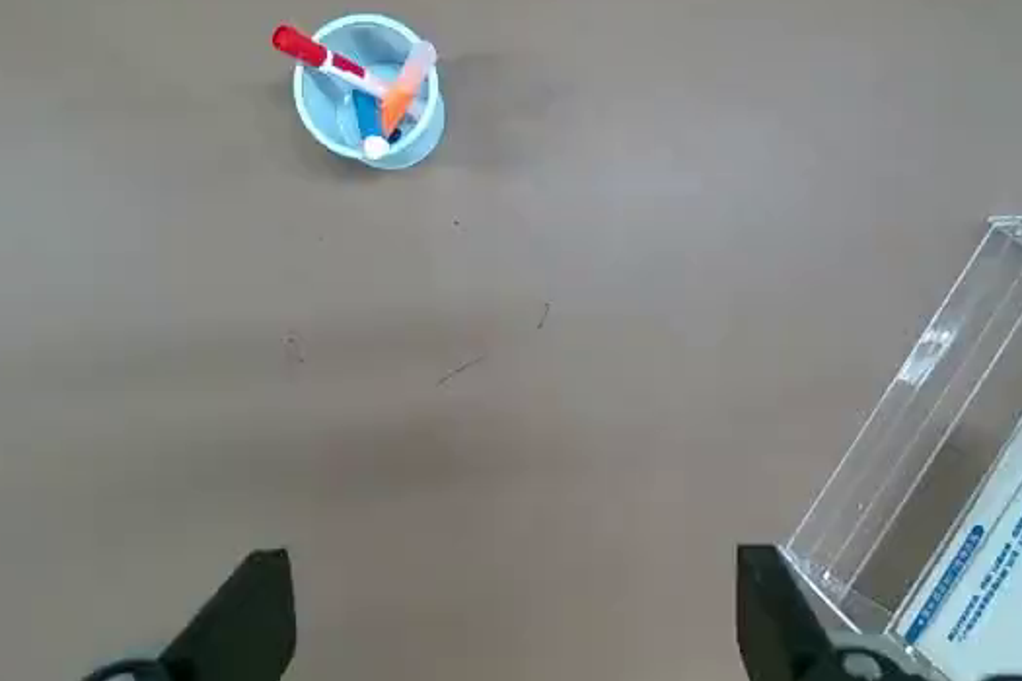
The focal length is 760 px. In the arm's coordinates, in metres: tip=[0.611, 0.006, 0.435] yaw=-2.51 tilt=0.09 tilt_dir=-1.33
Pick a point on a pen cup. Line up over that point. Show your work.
Pen cup: pixel (368, 88)
Where the gripper would land: (536, 339)
Gap right in the image ≈ -0.107 m
Gap up in the image ≈ 0.175 m
Image right, in the arm's axes = (cos(yaw), sin(yaw)) = (cos(-2.51), sin(-2.51)) = (-0.807, -0.590)
Image up, in the arm's axes = (-sin(yaw), cos(yaw)) = (0.590, -0.807)
Move = gap right × image right + gap up × image up = -0.107 × (-0.807, -0.590) + 0.175 × (0.590, -0.807) = (0.190, -0.078) m
New position = tip + move = (0.611, 0.006) + (0.190, -0.078) = (0.801, -0.072) m
Distance to move = √(0.190² + (-0.078)²) = 0.205 m
Already lined up (within 0.02 m)? 0.205 ≥ 0.02, so no
